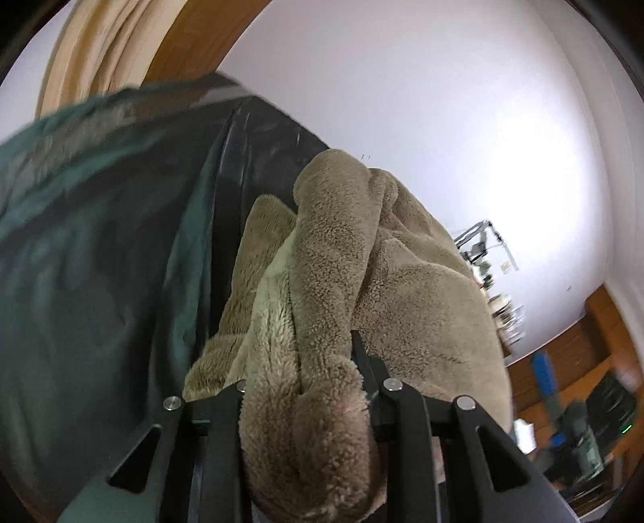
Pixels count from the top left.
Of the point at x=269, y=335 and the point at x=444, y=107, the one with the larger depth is the point at x=444, y=107.
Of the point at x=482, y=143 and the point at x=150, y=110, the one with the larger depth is the point at x=482, y=143.
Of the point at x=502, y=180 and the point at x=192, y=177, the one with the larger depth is the point at x=502, y=180.
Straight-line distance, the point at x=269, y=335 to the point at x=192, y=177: 193 mm.
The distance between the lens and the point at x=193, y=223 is 176 mm.
